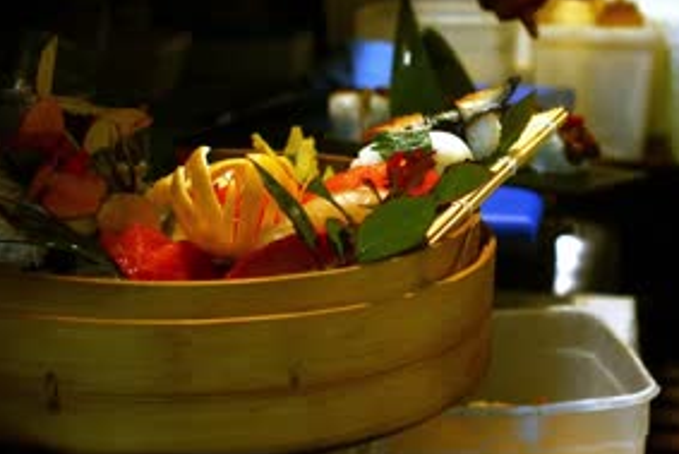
Distance of the green garnish leaf at (x=289, y=207) from the lens?
1. 68.5 inches 2. 35.1 inches
Answer: 2
How wide must the gripper open to fit around the wooden skewer at (x=497, y=171)? In inches, please.
Answer: 0.5 inches
The wooden skewer at (x=497, y=171) is how far from the camera?
1. 284.2 inches 2. 74.1 inches 3. 37.8 inches 4. 145.1 inches
Answer: 3
